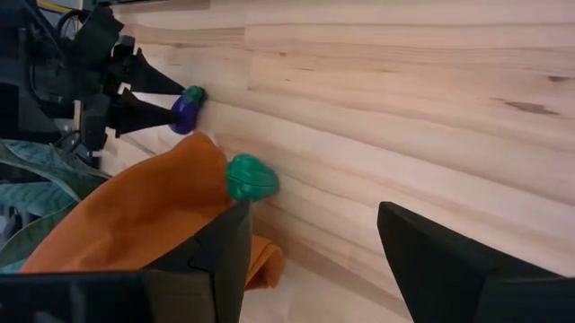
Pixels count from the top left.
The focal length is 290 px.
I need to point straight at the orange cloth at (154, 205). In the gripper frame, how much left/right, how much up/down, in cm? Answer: 13.6 left and 7.6 down
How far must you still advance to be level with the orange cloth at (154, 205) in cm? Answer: 14.7
